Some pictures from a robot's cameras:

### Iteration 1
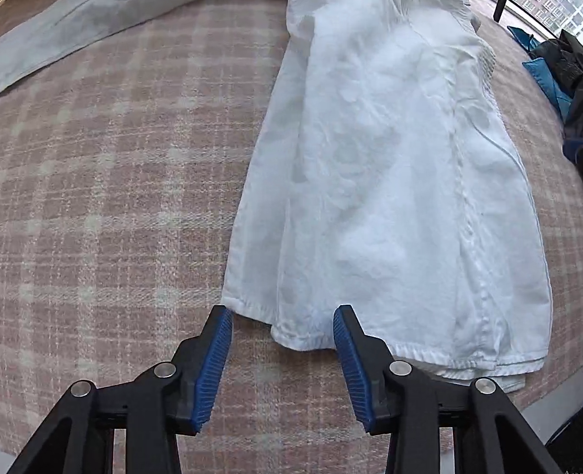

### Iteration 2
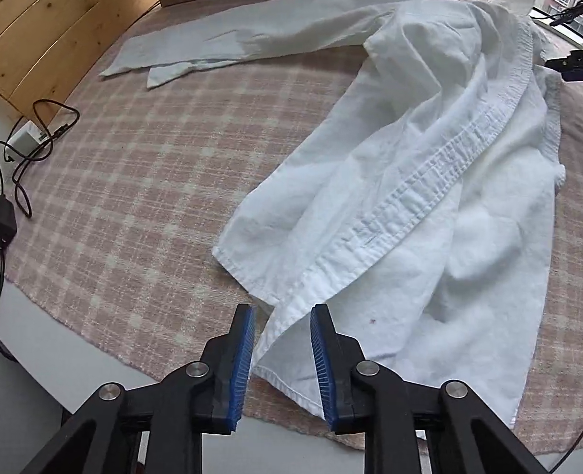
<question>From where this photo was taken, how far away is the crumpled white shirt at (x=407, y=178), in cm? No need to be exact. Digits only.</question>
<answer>16</answer>
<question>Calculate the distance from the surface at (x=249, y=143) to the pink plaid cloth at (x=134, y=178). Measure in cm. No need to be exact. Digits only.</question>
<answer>13</answer>
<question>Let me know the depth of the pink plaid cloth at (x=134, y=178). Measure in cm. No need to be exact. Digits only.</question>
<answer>27</answer>
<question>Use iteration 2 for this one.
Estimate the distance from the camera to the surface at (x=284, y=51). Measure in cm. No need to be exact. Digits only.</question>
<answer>32</answer>
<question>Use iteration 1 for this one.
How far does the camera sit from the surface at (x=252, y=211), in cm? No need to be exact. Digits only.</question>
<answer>14</answer>
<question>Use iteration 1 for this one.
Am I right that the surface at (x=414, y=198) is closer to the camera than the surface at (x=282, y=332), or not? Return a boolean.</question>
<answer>False</answer>
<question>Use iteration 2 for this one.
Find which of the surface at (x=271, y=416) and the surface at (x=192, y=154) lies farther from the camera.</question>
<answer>surface at (x=192, y=154)</answer>
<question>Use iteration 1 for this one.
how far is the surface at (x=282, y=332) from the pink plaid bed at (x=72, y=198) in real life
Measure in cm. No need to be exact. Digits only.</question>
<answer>13</answer>
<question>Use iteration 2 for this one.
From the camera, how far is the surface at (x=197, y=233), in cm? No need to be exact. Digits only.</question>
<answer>24</answer>
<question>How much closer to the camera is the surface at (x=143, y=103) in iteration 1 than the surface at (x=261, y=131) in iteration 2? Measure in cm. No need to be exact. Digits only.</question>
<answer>12</answer>
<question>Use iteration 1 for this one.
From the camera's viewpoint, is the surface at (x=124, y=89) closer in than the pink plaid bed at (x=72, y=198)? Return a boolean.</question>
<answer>False</answer>
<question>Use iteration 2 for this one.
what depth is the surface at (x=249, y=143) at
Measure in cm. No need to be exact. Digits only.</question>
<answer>27</answer>
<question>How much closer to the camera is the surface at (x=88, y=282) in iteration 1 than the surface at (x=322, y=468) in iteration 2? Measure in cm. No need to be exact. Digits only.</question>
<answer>4</answer>
